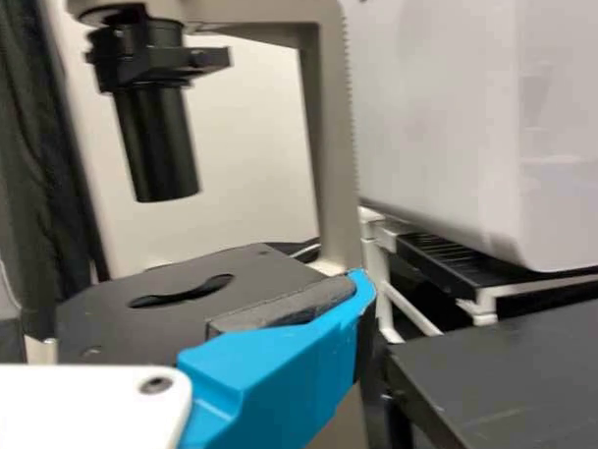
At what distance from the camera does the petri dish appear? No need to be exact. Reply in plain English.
This photo doesn't show any petri dish.
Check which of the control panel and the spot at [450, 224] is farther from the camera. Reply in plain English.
This image doesn't seem to have a control panel in it.
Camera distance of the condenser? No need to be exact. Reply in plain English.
The camera is separated from the condenser by 27 cm.
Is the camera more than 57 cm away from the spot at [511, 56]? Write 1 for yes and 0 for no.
0
